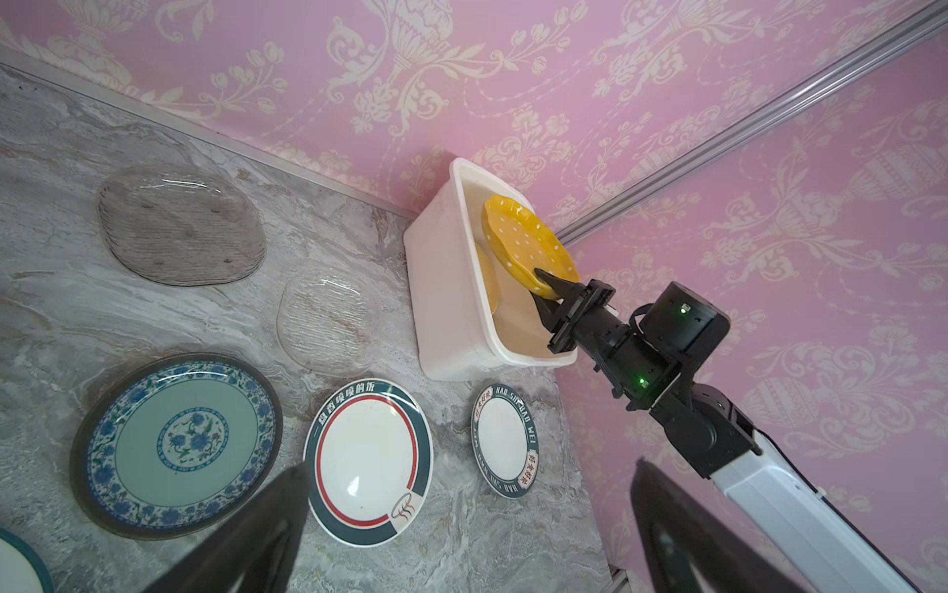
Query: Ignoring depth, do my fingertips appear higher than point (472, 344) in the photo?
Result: no
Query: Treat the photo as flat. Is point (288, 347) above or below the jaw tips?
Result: above
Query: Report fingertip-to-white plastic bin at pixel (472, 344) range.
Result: 38.7 cm
